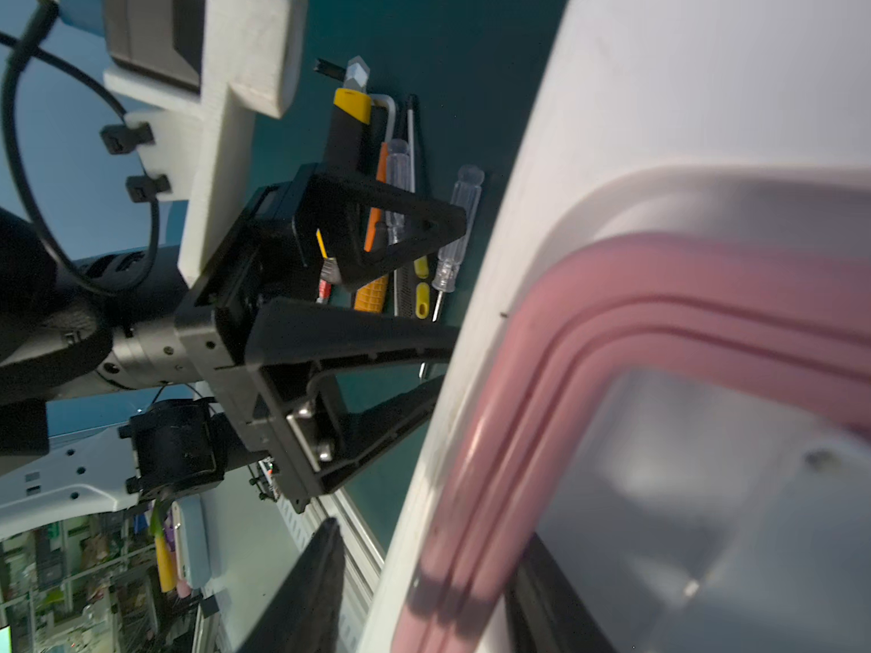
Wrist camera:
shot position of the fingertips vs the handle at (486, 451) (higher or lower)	lower
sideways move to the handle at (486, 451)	right 1.5 cm
